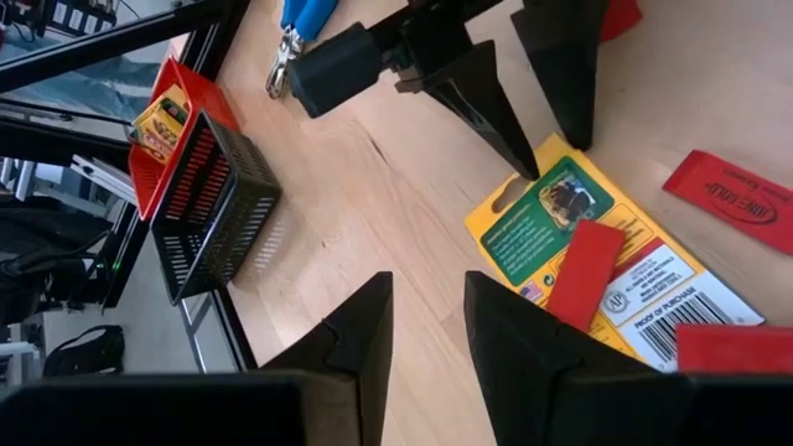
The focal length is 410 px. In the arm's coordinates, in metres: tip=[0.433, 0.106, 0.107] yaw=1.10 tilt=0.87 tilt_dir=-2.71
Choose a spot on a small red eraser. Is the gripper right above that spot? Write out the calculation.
Small red eraser: pixel (596, 242)
Spot straight below the gripper: (576, 285)
Error right in the picture ≈ 0.010 m
Error up in the picture ≈ 0.021 m
Picture right, in the arm's axes = (cos(yaw), sin(yaw)) = (cos(1.10), sin(1.10)) = (0.454, 0.891)
Picture up, in the arm's axes = (-sin(yaw), cos(yaw)) = (-0.891, 0.454)
Move = error right * picture right + error up * picture up = 0.010 * (0.454, 0.891) + 0.021 * (-0.891, 0.454) = (-0.014, 0.018) m
Goal = tip + move = (0.433, 0.106) + (-0.014, 0.018) = (0.419, 0.124) m
Distance to move = sqrt((-0.014)^2 + 0.018^2) = 0.023 m
Lined up (within 0.02 m)? 0.023 >= 0.02, so no
